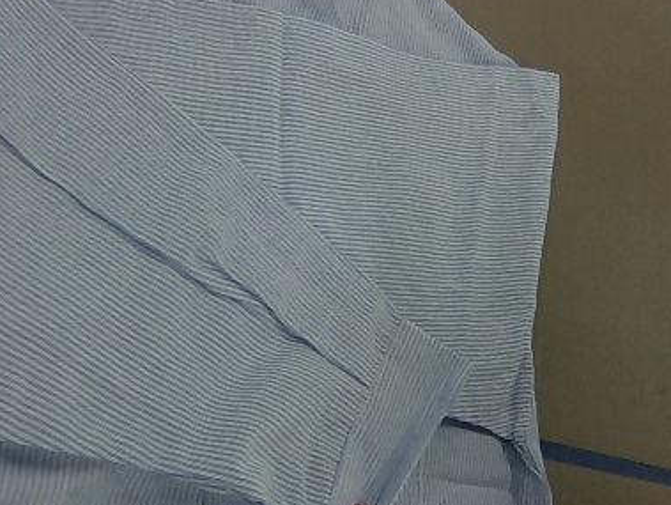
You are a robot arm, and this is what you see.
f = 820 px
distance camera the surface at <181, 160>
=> Around 356 millimeters.
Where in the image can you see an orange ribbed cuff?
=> There isn't an orange ribbed cuff in this view.
